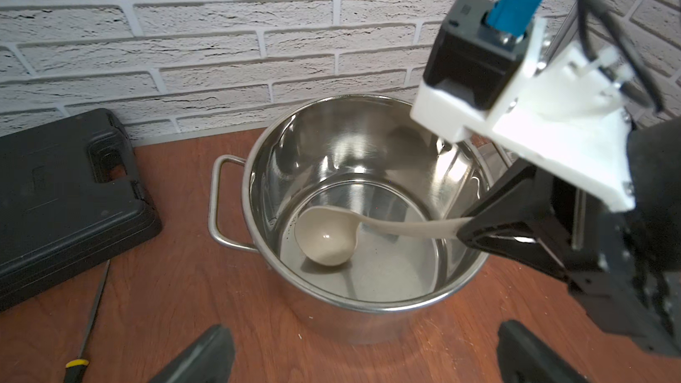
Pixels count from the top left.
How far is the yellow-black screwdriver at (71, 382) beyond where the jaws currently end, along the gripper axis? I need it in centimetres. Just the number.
10.4
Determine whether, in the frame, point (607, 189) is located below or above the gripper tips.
above
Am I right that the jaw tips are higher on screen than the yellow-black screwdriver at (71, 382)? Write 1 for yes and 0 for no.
1
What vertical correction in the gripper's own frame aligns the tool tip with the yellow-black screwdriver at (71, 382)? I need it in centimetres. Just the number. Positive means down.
22.5
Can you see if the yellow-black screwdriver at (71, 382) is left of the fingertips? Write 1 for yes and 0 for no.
1
